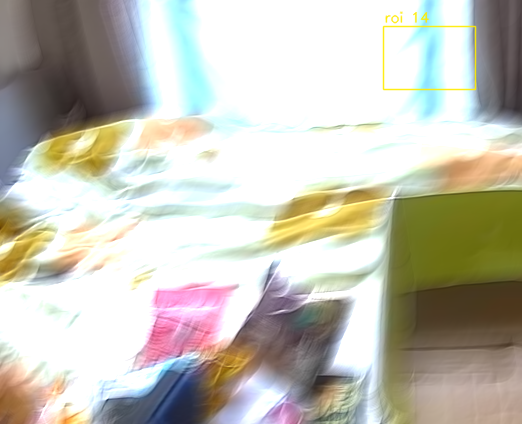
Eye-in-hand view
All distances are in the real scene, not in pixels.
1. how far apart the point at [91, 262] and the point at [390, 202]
0.86 m.
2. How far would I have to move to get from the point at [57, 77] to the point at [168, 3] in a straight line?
0.54 m.
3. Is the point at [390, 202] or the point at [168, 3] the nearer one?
The point at [390, 202].
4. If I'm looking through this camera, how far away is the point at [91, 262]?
1.11 m.
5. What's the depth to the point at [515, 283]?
0.49 m.
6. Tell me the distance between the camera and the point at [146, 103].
1.71 m.
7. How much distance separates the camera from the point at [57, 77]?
1.70 m.
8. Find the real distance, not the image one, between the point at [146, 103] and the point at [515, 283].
1.53 m.
